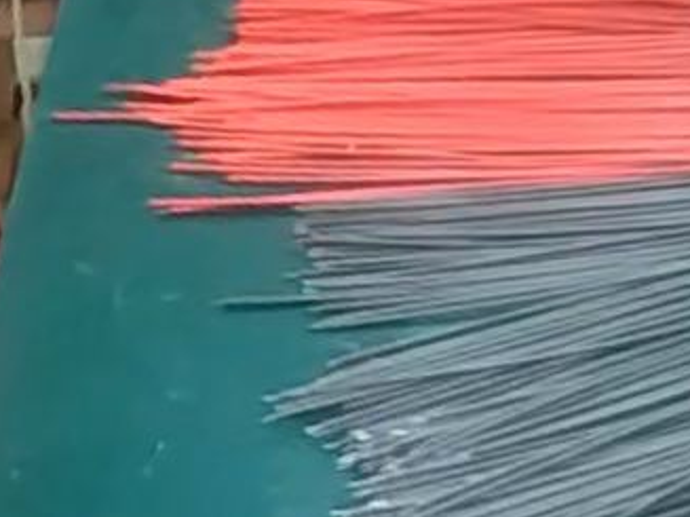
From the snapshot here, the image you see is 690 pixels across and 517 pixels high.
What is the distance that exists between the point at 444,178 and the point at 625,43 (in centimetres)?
7.5

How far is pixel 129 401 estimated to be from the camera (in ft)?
1.00

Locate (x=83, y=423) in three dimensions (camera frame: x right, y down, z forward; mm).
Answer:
(-54, 34, 299)

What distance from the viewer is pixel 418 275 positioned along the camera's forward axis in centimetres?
33.1

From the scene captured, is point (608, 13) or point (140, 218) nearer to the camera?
point (140, 218)

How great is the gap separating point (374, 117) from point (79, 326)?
106 millimetres

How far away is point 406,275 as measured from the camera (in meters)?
0.33

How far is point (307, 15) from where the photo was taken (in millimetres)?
429

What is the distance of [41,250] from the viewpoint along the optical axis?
1.158 ft

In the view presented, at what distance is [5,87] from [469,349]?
4.465 ft

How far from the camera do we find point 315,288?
334mm

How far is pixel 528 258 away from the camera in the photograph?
0.33 m

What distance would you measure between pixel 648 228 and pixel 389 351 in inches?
2.83

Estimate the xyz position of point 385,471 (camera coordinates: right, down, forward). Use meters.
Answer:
(0.008, 0.040, 0.275)

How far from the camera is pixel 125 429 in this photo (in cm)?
29.8

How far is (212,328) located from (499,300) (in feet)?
0.21

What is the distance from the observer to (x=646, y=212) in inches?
13.55

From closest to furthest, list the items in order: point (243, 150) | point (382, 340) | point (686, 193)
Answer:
point (382, 340), point (686, 193), point (243, 150)

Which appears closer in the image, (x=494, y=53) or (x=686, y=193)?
(x=686, y=193)

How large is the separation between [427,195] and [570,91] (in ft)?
0.20

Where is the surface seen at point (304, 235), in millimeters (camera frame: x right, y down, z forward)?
(-10, -6, 351)

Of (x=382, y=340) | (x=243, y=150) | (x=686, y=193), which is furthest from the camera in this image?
(x=243, y=150)
